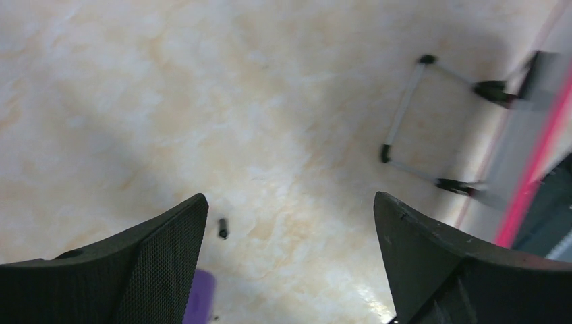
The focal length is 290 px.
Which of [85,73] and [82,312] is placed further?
[85,73]

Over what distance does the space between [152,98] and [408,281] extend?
322 mm

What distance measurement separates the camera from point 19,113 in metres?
0.30

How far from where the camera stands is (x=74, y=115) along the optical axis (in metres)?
0.31

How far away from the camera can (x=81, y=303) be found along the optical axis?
2.42 inches

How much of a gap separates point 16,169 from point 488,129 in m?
0.61

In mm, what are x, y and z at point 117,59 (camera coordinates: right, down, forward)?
(-190, -113, 316)

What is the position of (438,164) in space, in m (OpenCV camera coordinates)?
(0.214, 0.003, 0.421)

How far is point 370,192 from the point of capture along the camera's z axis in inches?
15.82

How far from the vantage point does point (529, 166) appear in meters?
0.17

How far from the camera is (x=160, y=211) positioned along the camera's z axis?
344 millimetres

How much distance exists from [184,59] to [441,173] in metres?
0.38

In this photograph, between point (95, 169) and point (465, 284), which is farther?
point (95, 169)

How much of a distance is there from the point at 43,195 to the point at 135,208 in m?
0.09

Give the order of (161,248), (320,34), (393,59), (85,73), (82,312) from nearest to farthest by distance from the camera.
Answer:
1. (82,312)
2. (161,248)
3. (85,73)
4. (320,34)
5. (393,59)

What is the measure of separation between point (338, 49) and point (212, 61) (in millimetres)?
158

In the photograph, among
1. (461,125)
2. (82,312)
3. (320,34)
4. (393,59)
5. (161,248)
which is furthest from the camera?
(461,125)

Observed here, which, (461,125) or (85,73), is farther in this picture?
(461,125)

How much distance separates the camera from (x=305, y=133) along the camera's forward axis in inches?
14.65

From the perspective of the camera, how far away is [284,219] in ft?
1.25

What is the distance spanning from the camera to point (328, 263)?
1.315 feet

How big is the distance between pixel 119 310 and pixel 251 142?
0.958ft

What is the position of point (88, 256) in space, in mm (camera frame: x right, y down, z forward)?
(-48, 22, 69)
